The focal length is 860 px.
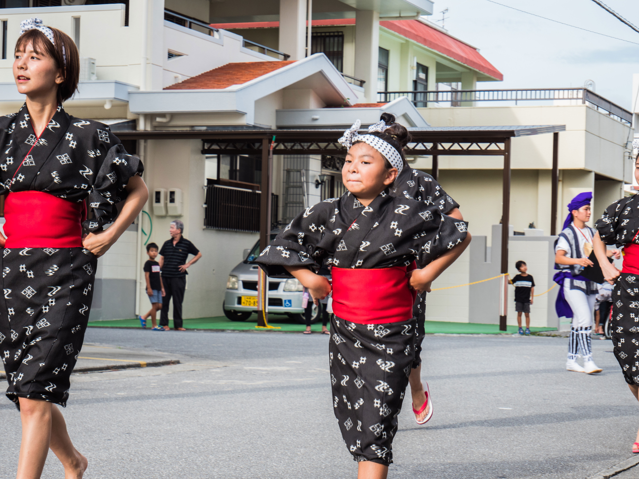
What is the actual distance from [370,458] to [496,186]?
23590mm

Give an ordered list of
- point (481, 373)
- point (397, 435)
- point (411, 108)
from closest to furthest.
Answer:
point (397, 435) → point (481, 373) → point (411, 108)

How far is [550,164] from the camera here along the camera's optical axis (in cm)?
2464

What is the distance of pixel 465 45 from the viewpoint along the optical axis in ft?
110

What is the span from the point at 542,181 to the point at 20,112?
2328cm

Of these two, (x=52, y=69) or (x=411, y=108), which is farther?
(x=411, y=108)

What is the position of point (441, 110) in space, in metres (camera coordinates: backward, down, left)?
(-25.81, -3.90, -3.69)

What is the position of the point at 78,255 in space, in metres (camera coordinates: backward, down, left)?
(-3.43, 0.07, 0.97)

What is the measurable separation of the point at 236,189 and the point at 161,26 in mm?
4269

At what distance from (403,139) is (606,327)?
11.5 m

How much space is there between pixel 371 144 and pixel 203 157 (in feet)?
48.4

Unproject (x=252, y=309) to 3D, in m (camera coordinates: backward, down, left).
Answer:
(-16.52, 1.35, 1.30)

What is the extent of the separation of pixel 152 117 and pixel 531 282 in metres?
8.13

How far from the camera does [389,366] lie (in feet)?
11.7

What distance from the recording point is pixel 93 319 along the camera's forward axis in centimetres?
1662

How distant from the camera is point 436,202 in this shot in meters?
5.13

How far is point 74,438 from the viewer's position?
214 inches

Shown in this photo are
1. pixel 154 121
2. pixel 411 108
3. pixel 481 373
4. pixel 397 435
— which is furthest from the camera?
pixel 411 108

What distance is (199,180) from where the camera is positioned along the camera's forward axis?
18.0 m

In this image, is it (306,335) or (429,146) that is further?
(429,146)

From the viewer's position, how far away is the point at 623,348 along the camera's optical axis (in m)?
5.39

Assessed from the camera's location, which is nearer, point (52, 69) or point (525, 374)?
point (52, 69)

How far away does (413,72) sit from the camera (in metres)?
29.4
